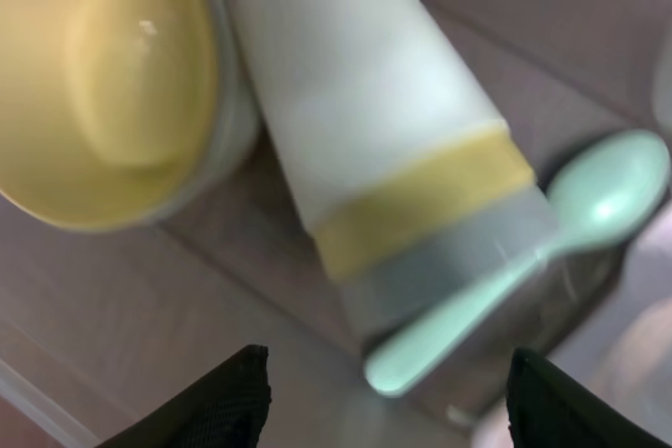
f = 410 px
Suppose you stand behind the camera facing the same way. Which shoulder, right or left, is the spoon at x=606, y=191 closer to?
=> right
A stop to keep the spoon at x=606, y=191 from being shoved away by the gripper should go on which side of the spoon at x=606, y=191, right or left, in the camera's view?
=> right
